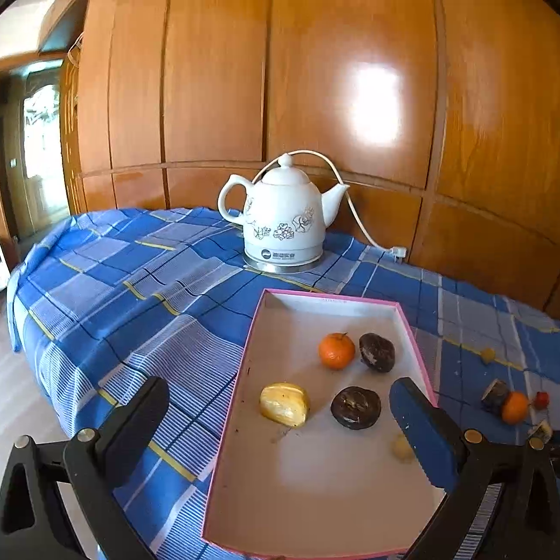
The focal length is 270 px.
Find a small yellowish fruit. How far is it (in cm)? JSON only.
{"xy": [284, 403], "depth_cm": 21.8}
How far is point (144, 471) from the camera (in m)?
0.18
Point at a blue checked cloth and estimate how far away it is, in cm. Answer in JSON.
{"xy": [121, 298], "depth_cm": 36.7}
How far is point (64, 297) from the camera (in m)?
0.38
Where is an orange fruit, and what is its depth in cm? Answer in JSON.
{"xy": [337, 349], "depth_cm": 26.5}
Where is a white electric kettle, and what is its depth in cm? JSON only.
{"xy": [284, 220], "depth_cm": 41.1}
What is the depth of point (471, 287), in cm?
45.4
